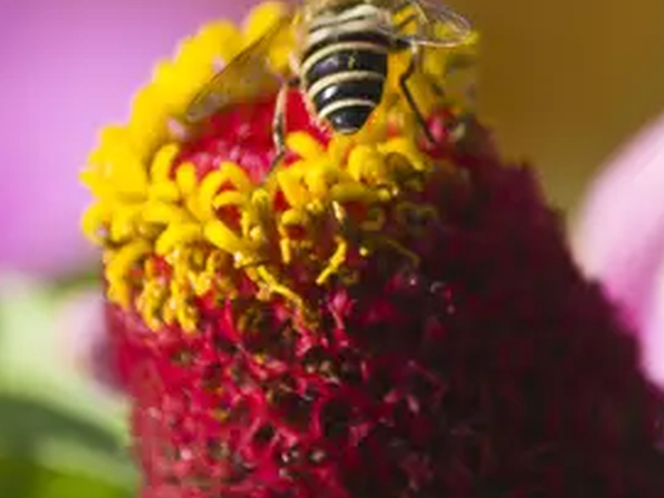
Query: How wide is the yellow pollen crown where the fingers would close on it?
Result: 2.0 cm
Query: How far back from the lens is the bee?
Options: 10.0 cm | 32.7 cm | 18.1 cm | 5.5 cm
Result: 18.1 cm
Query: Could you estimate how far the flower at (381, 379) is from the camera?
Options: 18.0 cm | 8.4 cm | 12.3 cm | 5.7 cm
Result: 18.0 cm
